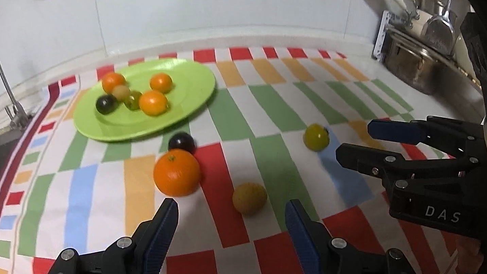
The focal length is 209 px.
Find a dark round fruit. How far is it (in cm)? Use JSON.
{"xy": [182, 142], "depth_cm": 19.4}
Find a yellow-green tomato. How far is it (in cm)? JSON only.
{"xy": [316, 137], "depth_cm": 20.1}
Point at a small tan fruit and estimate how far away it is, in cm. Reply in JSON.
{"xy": [250, 197], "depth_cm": 15.2}
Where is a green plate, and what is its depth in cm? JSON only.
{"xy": [196, 91], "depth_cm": 27.3}
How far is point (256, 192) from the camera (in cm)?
15.5
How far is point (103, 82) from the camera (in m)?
0.270
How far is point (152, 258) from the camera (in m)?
0.074
